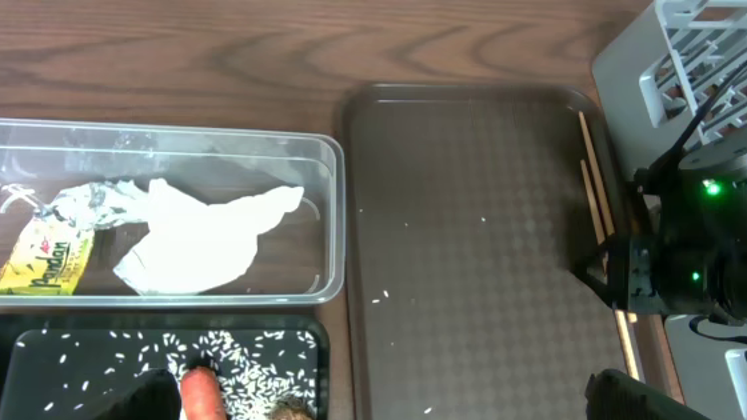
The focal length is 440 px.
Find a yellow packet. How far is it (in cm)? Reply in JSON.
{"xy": [43, 268], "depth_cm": 32.7}
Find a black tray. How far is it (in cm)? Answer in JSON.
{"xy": [16, 375], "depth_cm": 34.8}
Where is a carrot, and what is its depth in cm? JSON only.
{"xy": [200, 387], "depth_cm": 33.9}
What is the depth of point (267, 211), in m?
0.399
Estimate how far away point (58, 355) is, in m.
0.355
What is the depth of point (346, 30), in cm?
48.7
